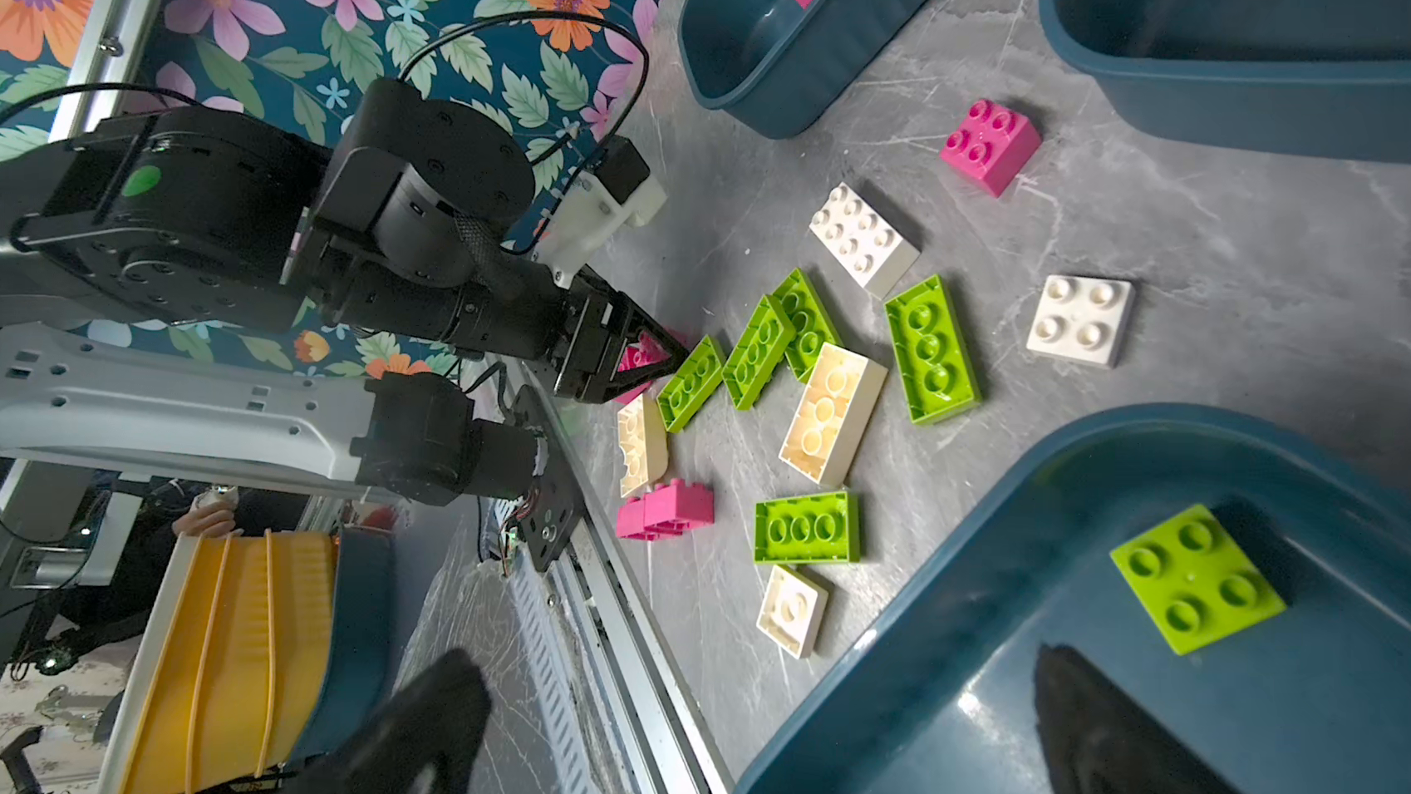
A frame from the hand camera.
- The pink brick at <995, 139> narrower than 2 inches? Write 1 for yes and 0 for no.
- 1
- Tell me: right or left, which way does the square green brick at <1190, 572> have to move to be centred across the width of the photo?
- Left
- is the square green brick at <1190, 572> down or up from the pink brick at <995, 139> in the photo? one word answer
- Down
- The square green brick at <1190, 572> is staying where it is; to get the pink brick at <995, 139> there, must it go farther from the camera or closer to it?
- Closer
